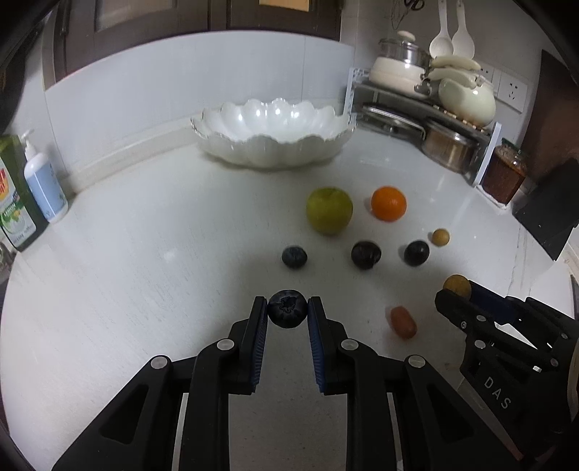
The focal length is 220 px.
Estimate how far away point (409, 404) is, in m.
0.048
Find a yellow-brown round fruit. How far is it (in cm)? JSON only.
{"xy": [457, 283], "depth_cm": 12.9}
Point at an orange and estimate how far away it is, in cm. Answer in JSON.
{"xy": [389, 201], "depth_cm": 23.4}
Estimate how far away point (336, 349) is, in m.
0.074
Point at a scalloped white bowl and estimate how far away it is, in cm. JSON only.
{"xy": [254, 146], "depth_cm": 25.4}
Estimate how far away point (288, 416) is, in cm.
11.6
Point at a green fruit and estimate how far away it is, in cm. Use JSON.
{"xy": [328, 207], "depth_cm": 20.3}
